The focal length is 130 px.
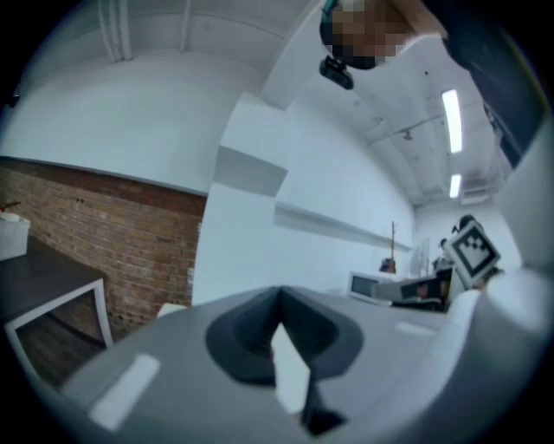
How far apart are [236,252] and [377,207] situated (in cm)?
210.0

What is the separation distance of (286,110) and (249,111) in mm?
322

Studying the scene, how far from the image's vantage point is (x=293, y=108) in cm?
116.4

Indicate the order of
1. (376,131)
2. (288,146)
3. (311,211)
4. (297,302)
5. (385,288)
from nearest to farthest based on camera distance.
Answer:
(297,302) → (385,288) → (288,146) → (311,211) → (376,131)

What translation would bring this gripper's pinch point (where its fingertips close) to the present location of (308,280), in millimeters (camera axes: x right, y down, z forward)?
(278, 494, 1024)

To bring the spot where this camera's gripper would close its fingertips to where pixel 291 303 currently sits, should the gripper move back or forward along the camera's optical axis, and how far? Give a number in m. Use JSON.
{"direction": "back", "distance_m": 0.019}

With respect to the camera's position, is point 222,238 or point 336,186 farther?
point 336,186

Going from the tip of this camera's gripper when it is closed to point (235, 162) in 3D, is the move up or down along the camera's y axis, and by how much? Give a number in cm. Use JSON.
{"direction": "up", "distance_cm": 36.6}

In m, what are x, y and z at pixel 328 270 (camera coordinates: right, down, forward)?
(0.528, 0.506, 1.266)

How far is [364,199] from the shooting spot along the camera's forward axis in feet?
5.034

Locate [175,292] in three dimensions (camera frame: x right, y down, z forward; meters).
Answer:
(-0.667, 0.463, 0.660)

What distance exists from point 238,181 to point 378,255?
7.979 feet

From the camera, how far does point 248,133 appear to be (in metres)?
0.641

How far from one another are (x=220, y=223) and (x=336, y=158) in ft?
4.633

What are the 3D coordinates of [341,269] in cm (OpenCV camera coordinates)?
(73.1, 54.8, 136.6)

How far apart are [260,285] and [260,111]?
3.611 ft

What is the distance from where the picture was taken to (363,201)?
1.517 metres

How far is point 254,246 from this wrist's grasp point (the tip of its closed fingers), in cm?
66.4

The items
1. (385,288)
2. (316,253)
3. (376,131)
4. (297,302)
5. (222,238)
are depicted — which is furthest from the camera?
(376,131)

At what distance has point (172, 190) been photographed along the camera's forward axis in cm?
72.0

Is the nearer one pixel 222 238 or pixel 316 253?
pixel 222 238

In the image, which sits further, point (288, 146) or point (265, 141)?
point (288, 146)

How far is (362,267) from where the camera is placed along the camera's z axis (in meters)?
1.594

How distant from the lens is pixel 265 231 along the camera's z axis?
79.1cm

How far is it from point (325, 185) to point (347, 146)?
3.142ft

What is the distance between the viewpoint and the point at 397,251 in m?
2.366

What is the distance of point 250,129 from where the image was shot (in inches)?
25.57
